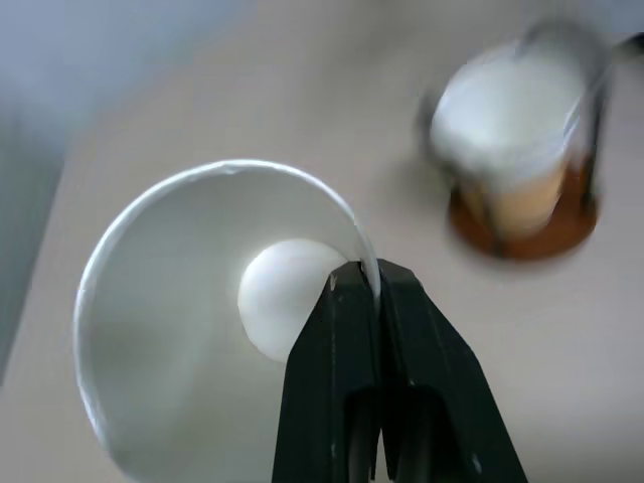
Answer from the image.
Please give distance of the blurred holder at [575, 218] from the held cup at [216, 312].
26.0cm
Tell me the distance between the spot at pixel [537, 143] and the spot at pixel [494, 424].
18.9cm
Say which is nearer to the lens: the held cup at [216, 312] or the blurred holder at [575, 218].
the held cup
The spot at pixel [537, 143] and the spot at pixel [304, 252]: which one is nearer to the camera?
the spot at pixel [304, 252]
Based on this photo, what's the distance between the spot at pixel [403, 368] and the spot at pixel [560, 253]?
26.2cm
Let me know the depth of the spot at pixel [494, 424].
5.8cm
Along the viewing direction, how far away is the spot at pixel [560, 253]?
27.3cm
